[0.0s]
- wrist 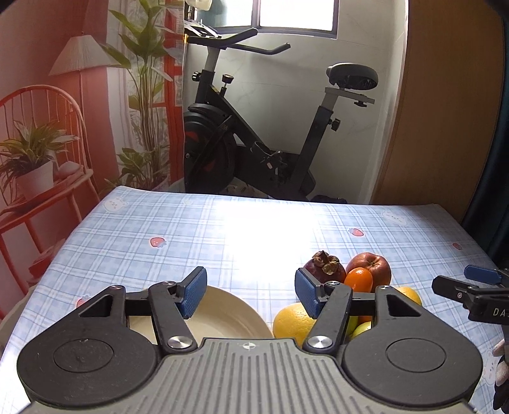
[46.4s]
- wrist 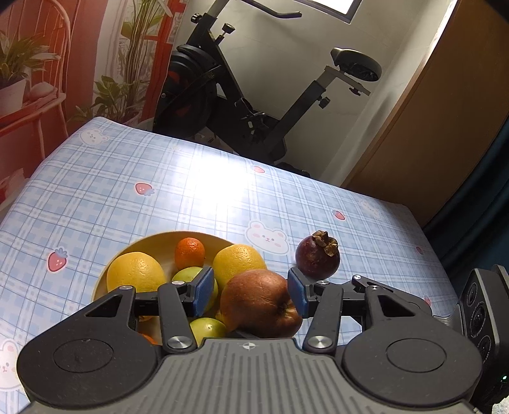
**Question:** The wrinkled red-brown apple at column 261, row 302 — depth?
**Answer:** 149 mm

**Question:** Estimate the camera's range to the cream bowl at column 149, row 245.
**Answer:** 236 mm

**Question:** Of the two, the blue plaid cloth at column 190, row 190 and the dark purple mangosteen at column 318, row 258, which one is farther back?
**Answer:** the blue plaid cloth

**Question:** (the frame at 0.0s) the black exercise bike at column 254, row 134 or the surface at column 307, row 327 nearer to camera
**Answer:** the surface at column 307, row 327

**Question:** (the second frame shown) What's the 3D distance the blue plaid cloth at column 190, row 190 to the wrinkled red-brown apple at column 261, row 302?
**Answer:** 242 mm

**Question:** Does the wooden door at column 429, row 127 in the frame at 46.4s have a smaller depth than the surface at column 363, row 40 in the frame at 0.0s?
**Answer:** yes

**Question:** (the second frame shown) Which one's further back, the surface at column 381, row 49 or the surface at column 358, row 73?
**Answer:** the surface at column 381, row 49

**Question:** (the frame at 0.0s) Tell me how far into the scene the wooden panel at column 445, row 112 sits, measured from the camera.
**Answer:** 425 mm

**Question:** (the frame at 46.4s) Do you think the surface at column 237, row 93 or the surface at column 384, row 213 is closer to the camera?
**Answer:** the surface at column 384, row 213

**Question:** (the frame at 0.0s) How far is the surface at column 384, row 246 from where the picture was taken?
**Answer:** 386 mm

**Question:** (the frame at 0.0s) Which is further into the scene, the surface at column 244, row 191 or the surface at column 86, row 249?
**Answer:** the surface at column 244, row 191

